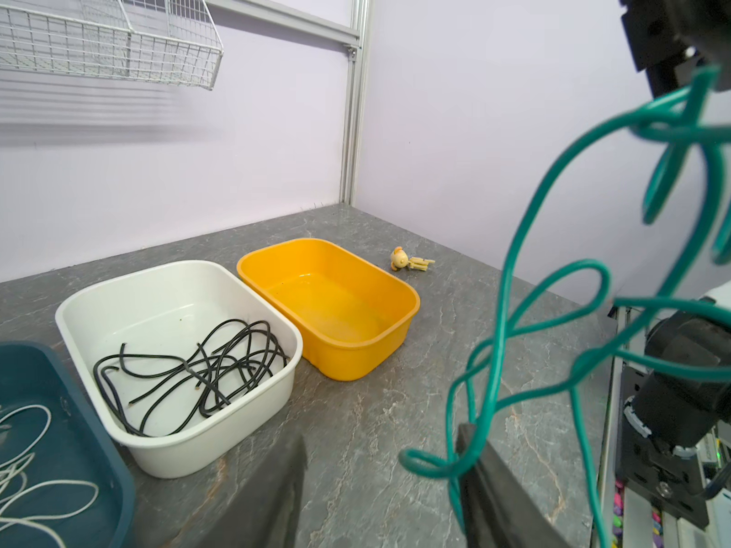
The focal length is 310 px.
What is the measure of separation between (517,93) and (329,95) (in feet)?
1.48

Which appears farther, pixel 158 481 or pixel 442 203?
pixel 442 203

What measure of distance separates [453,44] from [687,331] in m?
0.65

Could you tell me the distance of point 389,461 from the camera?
0.29 m

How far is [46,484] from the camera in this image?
246mm

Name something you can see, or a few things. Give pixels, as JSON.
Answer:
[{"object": "teal cable", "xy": [505, 284]}]

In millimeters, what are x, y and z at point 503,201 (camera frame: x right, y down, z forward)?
(308, -151, 674)

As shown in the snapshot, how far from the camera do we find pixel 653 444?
1.079ft

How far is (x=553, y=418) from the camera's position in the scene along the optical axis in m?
0.36

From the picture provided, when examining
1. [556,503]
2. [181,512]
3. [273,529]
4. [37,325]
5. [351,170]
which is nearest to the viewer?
[273,529]

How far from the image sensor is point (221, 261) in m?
0.56

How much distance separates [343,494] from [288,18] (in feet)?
2.48

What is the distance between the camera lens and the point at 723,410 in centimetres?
27.5

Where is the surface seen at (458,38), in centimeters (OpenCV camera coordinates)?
(20.1, -47.2, 64.7)

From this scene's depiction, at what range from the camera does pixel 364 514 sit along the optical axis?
256mm

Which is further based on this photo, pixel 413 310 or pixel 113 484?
pixel 413 310

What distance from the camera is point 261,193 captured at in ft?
2.45

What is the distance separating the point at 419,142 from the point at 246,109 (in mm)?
403
